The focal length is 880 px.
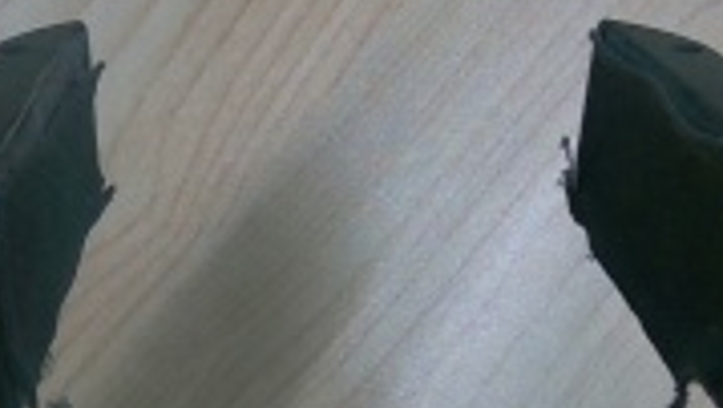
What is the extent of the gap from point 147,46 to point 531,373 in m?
0.082

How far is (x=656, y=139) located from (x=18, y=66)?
6.9cm

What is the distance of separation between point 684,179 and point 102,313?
0.085 meters

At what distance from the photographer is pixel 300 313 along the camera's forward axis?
0.141 metres

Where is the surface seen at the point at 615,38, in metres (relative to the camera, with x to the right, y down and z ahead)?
(0.030, -0.020, 0.107)

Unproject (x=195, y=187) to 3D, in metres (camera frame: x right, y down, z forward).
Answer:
(-0.027, -0.003, 0.139)

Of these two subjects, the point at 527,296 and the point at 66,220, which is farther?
the point at 527,296

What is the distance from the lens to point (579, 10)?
162 mm

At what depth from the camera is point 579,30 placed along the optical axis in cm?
16.1

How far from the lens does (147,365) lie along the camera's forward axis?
0.438 feet

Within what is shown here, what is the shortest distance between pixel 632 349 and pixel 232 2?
8.9 cm

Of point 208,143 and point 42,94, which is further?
point 208,143

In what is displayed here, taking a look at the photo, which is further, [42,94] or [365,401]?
[365,401]

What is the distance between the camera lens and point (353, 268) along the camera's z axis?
144 mm

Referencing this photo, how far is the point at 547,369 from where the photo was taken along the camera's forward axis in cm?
15.0

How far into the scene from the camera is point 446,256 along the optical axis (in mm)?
148

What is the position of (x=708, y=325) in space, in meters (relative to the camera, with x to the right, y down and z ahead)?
(0.033, 0.011, 0.088)

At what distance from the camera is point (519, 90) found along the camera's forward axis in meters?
0.156

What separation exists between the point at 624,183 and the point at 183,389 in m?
0.072

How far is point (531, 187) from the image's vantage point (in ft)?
0.506
